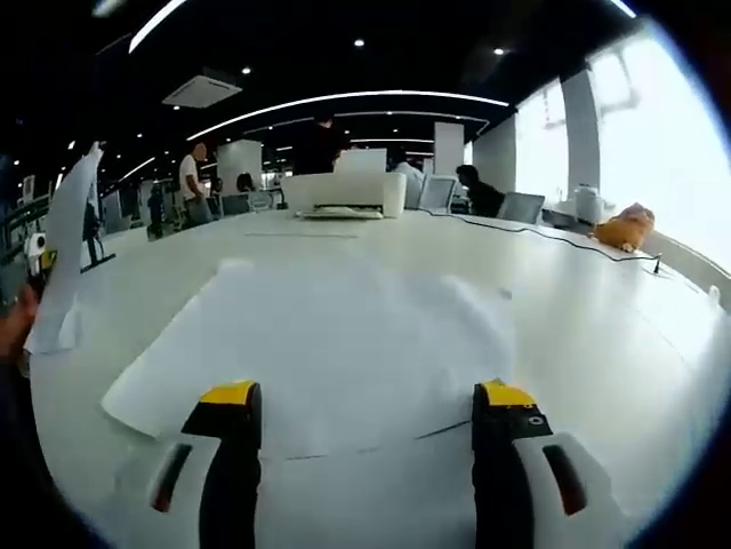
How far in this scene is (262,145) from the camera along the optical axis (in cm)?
527.1

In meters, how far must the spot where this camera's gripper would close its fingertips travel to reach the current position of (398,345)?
0.034

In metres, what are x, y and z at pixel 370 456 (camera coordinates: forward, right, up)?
(0.081, 0.002, -0.076)

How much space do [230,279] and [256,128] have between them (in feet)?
20.214

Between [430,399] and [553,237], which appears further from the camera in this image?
[553,237]

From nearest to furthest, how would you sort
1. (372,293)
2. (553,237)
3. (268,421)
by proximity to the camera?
(268,421)
(372,293)
(553,237)

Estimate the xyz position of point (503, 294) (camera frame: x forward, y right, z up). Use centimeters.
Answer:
(23.1, 14.8, -1.8)

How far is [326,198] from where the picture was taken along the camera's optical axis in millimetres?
796

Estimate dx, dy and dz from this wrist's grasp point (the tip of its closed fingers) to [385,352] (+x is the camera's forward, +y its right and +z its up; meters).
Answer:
(0.024, 0.001, 0.007)

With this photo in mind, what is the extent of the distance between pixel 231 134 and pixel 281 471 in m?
6.651

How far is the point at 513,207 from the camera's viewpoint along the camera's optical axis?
1.320 metres

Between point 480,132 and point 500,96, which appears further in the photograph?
point 480,132

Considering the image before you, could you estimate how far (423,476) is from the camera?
71 mm

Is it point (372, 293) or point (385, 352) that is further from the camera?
point (372, 293)

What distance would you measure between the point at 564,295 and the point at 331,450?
0.988 feet

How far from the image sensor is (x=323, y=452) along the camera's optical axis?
0.083 m

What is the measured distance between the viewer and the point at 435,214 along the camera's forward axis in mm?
885

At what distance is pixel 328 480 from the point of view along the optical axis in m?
0.069

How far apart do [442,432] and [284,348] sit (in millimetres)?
113

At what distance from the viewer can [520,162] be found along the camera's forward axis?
10.464 ft

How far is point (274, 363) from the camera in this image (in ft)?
0.453

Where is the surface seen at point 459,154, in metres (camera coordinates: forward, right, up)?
(4.824, 2.195, 2.892)

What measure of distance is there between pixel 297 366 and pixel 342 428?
5.3 cm

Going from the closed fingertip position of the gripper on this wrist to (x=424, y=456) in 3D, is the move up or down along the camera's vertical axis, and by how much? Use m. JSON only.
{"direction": "down", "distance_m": 0.021}

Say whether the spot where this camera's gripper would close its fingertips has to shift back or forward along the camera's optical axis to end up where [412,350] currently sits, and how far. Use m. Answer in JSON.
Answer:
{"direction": "forward", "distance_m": 0.026}

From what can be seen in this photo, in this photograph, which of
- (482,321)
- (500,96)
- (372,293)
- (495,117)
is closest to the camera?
(482,321)

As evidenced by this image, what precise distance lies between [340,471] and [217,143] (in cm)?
685.1
